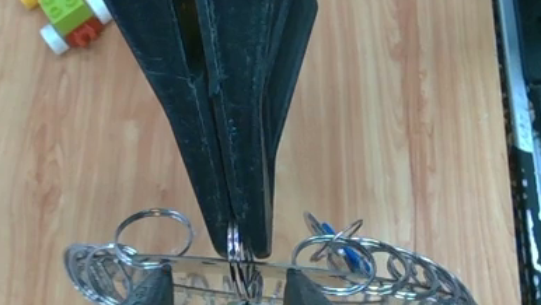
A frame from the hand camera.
Question: What distance separates the point at (139, 154) from the camera? Use inches.
Answer: Around 19.7 inches.

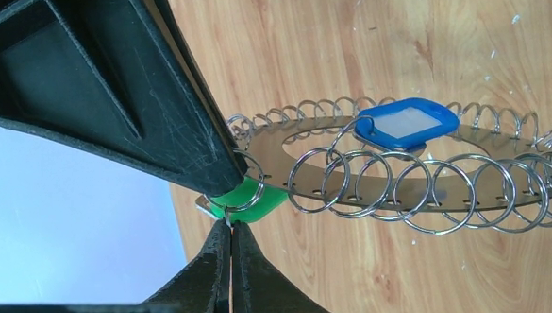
Question: What distance separates the point at (200, 304) from the camera? Use inches.
Answer: Around 2.9 inches.

